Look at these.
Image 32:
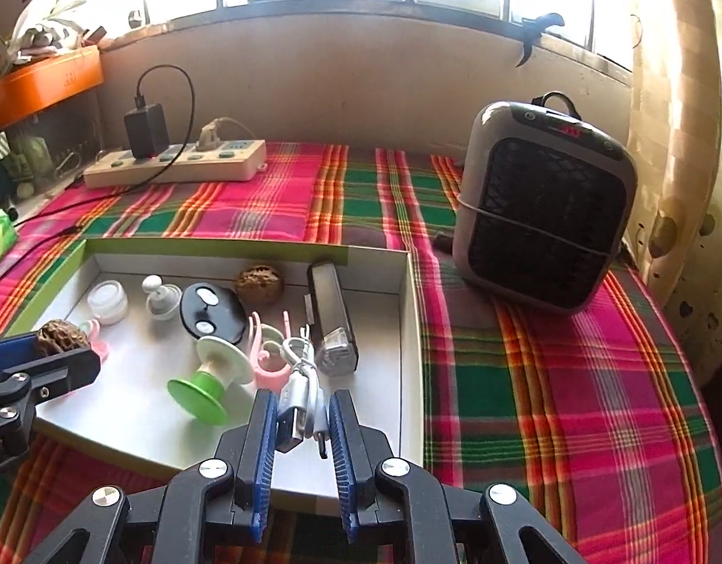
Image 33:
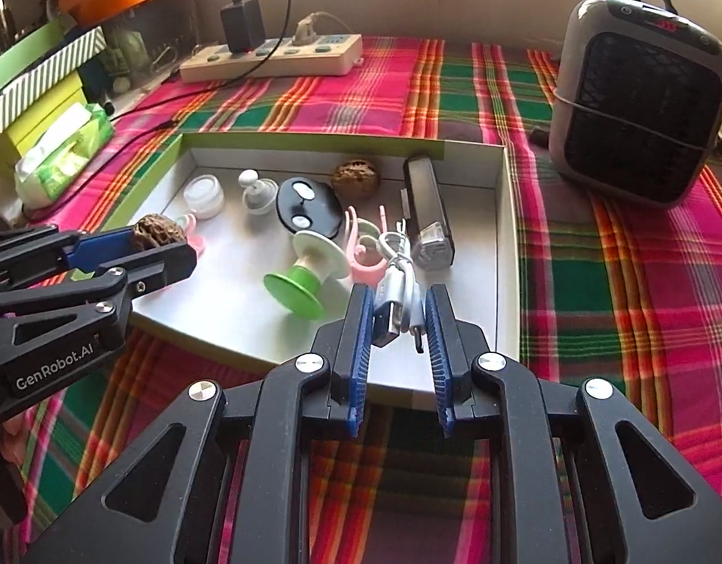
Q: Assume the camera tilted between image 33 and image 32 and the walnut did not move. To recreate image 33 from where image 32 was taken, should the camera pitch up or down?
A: down
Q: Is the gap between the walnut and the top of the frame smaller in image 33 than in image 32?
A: yes
